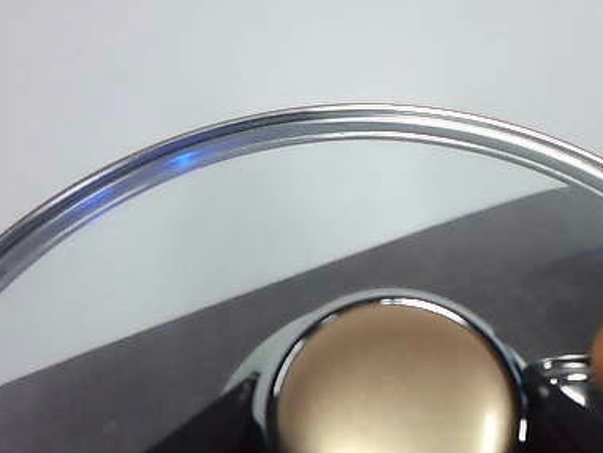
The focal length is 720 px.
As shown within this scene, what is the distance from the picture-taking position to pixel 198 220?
929 mm

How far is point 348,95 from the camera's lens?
888mm

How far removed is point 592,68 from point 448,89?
0.216m

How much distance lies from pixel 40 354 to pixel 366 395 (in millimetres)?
934

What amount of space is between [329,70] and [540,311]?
379 mm

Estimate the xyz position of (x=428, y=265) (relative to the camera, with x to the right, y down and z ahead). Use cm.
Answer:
(16.7, 5.1, 93.8)

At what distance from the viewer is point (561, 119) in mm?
983

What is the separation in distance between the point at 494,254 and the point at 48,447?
1.892ft

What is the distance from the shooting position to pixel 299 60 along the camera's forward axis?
851mm

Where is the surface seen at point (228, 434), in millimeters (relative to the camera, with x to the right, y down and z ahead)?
(-10, 30, 105)

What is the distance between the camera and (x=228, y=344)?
0.911 metres

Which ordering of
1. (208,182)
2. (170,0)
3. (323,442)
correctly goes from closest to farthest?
1. (323,442)
2. (170,0)
3. (208,182)

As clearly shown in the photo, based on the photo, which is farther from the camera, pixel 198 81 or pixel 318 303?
pixel 318 303

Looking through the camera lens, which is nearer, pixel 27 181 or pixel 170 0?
pixel 170 0

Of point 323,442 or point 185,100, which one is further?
point 185,100

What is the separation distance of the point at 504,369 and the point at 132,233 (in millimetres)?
852

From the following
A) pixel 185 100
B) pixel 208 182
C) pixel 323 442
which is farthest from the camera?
pixel 208 182

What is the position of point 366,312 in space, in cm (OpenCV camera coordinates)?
(1.0, 1.3, 10.7)

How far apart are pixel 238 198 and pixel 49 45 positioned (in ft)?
0.890

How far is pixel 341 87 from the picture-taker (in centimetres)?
88.0

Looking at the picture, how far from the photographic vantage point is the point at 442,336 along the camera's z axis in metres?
0.103

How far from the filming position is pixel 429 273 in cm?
92.5

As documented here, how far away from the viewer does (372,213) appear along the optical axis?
0.986 metres
